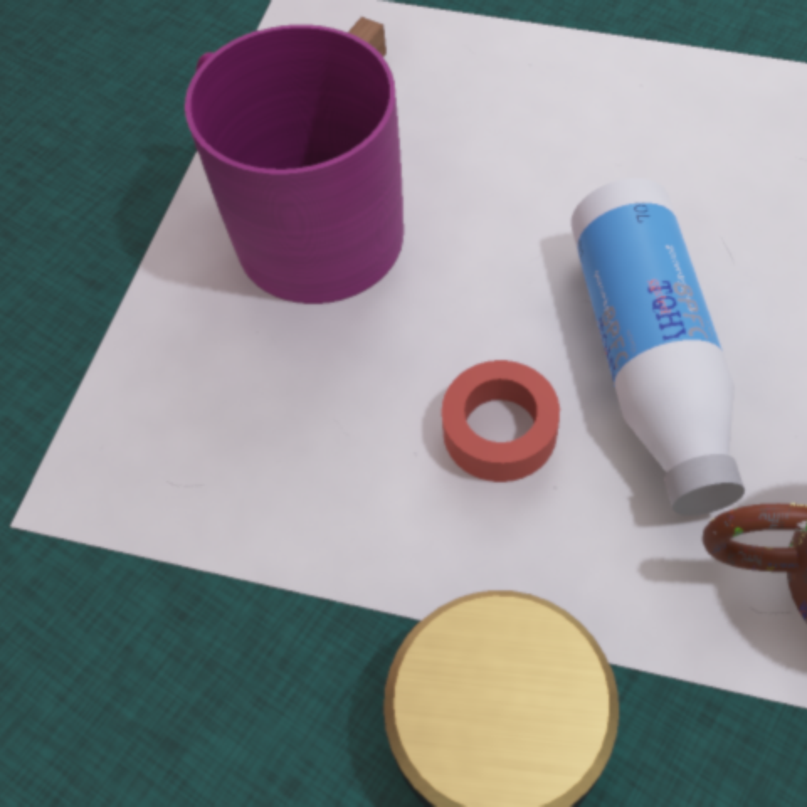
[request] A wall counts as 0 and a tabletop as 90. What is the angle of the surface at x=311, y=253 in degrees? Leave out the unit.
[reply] 2
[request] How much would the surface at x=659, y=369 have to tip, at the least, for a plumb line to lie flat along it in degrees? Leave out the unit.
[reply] 65
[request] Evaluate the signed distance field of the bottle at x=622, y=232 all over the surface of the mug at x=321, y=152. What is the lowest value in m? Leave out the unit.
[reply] 0.082
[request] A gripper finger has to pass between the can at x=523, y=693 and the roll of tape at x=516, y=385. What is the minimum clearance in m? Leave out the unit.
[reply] 0.061
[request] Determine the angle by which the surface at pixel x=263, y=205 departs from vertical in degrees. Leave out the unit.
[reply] 1
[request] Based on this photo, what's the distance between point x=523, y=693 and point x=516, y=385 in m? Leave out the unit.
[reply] 0.143
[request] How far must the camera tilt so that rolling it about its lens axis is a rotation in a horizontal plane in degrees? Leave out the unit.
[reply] 31
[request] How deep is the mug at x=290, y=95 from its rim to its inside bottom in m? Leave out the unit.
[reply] 0.090
